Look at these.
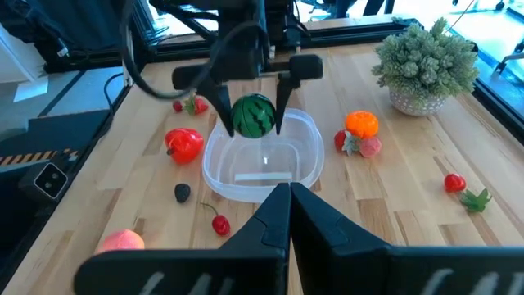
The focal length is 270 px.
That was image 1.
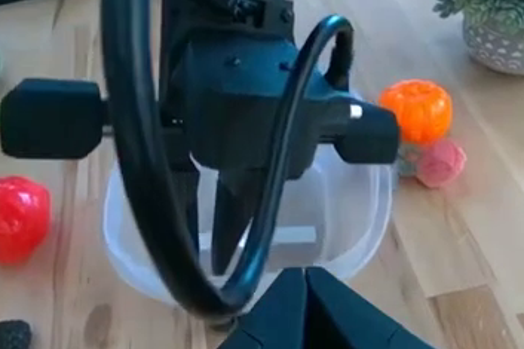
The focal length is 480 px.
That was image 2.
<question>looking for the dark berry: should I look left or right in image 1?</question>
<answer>left</answer>
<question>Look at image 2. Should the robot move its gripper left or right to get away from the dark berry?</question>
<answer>right</answer>
